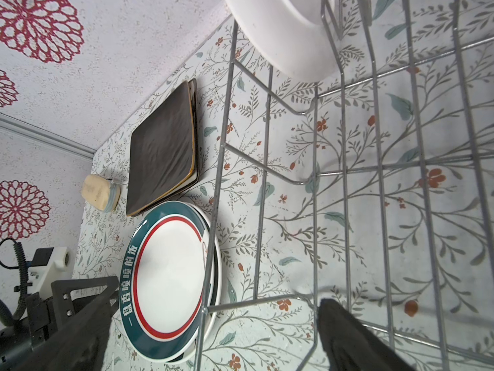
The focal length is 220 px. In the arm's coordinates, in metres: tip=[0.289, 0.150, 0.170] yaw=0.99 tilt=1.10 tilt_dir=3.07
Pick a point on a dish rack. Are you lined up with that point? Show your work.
Dish rack: at (475, 156)
Where the gripper would land if it went straight down: (336, 300)
Gap right in the picture ≈ 0.115 m
Gap up in the picture ≈ 0.090 m
Picture right, in the arm's axes = (cos(yaw), sin(yaw)) = (cos(0.99), sin(0.99)) = (0.549, 0.836)
Picture up, in the arm's axes = (-sin(yaw), cos(yaw)) = (-0.836, 0.549)
Move = gap right · picture right + gap up · picture up = 0.115 · (0.549, 0.836) + 0.090 · (-0.836, 0.549) = (-0.012, 0.146) m
Target = tip + move = (0.289, 0.150) + (-0.012, 0.146) = (0.277, 0.296) m
Distance to move = √((-0.012)² + 0.146²) = 0.146 m
Lined up (within 0.02 m)? 0.146 ≥ 0.02, so no
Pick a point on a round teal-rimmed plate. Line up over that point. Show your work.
Round teal-rimmed plate: at (162, 275)
Where the gripper would land if it went straight down: (336, 300)
Gap right in the picture ≈ -0.254 m
Gap up in the picture ≈ 0.032 m
Picture right, in the arm's axes = (cos(yaw), sin(yaw)) = (cos(0.99), sin(0.99)) = (0.549, 0.836)
Picture up, in the arm's axes = (-sin(yaw), cos(yaw)) = (-0.836, 0.549)
Move = gap right · picture right + gap up · picture up = -0.254 · (0.549, 0.836) + 0.032 · (-0.836, 0.549) = (-0.166, -0.195) m
Target = tip + move = (0.289, 0.150) + (-0.166, -0.195) = (0.123, -0.045) m
Distance to move = √((-0.166)² + (-0.195)²) = 0.256 m
Lined up to begin with (within 0.02 m)? 0.256 ≥ 0.02, so no
